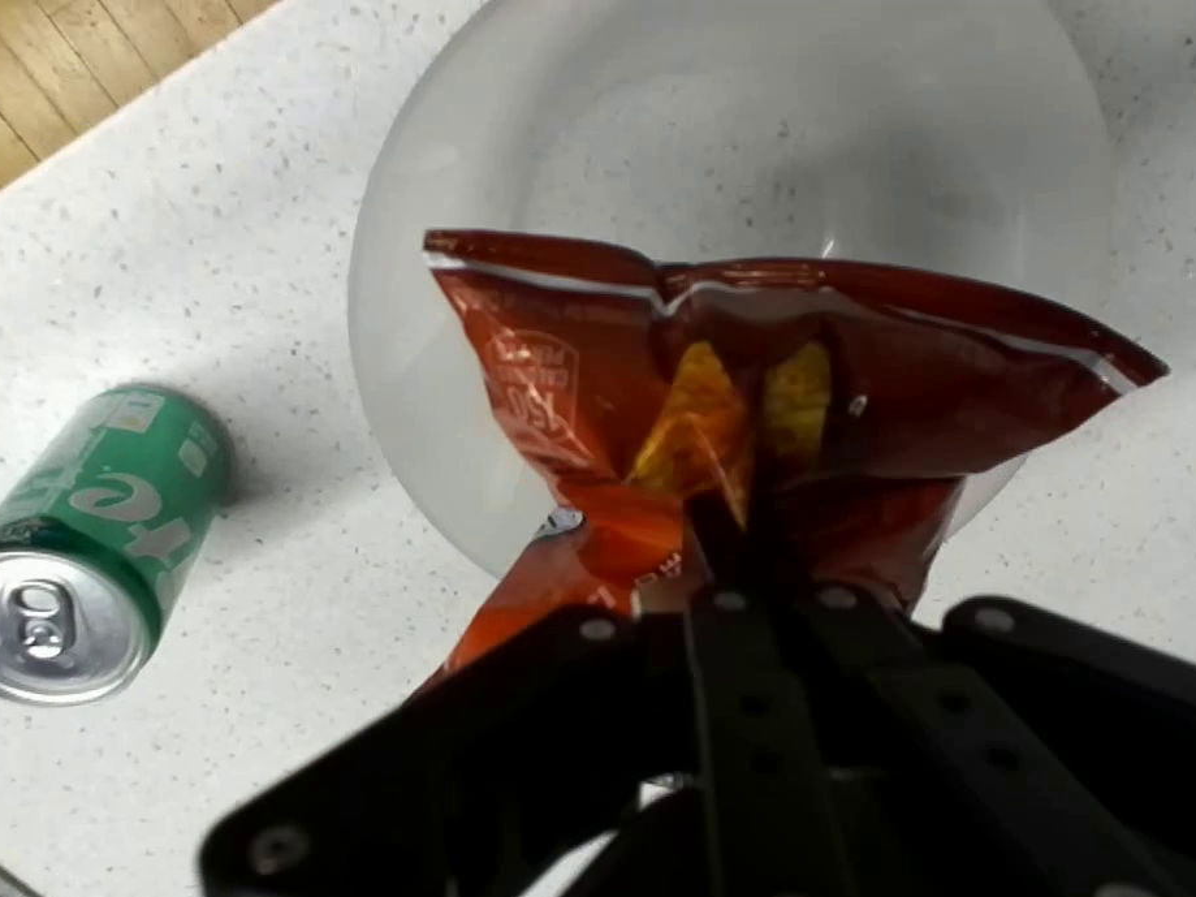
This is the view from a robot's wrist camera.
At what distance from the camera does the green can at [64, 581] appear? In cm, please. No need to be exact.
25cm
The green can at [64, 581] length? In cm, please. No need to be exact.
11cm
